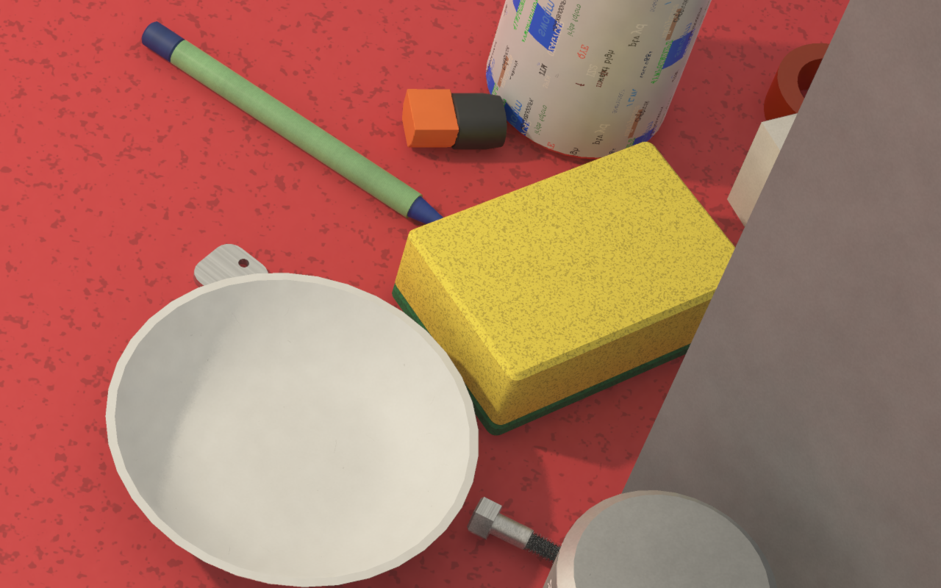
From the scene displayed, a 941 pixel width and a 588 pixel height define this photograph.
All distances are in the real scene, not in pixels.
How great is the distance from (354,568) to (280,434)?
0.215ft

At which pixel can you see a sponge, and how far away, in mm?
(565,284), 850 mm

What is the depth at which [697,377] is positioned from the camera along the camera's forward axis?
730mm

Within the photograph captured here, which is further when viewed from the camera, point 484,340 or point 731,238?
point 731,238

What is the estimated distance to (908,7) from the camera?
23.29 inches

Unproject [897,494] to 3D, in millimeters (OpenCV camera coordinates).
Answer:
(120, 56, 673)

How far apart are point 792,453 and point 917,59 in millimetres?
153

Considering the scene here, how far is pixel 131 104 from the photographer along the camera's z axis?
90.9cm

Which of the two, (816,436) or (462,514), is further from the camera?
(462,514)

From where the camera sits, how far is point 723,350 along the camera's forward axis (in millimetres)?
714

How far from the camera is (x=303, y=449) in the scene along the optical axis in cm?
82.6

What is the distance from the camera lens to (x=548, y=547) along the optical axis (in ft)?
2.678

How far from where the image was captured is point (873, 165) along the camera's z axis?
2.052 feet

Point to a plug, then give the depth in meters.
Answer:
(453, 119), 0.916 meters

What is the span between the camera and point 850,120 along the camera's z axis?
0.626 m

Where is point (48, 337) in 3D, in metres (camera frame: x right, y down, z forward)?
(-0.148, 0.015, 0.838)

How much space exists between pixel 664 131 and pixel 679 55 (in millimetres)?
58

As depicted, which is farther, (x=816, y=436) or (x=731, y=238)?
(x=731, y=238)

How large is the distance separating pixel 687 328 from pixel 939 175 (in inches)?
10.62
